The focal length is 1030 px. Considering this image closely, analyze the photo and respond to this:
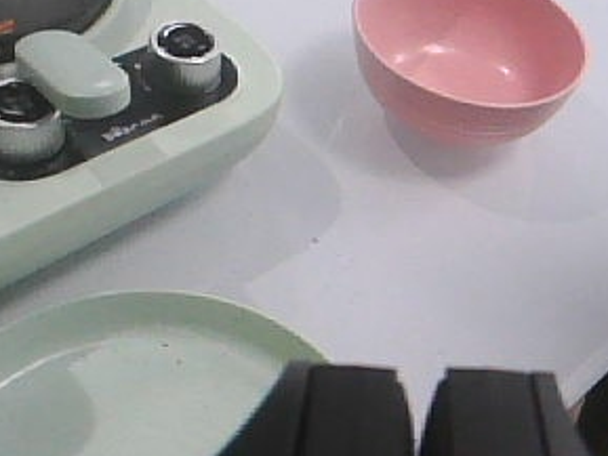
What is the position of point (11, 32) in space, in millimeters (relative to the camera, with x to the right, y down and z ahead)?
(-129, -87, 478)

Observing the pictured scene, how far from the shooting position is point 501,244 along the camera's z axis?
0.539 metres

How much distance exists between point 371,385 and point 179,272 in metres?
0.393

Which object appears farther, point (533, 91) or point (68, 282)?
point (533, 91)

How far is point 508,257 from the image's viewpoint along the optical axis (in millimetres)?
533

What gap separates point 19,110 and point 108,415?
13.0 cm

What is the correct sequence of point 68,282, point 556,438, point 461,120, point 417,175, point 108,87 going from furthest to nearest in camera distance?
1. point 417,175
2. point 461,120
3. point 68,282
4. point 108,87
5. point 556,438

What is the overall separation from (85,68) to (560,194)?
0.903 feet

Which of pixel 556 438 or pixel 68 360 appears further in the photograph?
pixel 68 360

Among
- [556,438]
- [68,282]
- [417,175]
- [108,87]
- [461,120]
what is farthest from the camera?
[417,175]

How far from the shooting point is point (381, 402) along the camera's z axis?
106 mm

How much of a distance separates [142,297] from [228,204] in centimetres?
9.1

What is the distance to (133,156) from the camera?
1.513 ft

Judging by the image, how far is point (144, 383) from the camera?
17.62 inches

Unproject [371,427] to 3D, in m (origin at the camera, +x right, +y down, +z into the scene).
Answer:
(0.007, 0.019, 0.101)

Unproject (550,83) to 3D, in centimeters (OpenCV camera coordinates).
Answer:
(14.5, -8.6, 59.5)

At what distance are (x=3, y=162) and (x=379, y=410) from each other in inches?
14.46

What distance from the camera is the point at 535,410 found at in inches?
3.99

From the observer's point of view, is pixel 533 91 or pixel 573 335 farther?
pixel 533 91

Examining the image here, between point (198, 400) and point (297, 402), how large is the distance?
0.347 metres

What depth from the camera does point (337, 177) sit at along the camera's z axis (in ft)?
1.825

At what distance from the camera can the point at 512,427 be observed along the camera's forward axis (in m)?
0.098

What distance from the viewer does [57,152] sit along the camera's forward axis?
0.452m
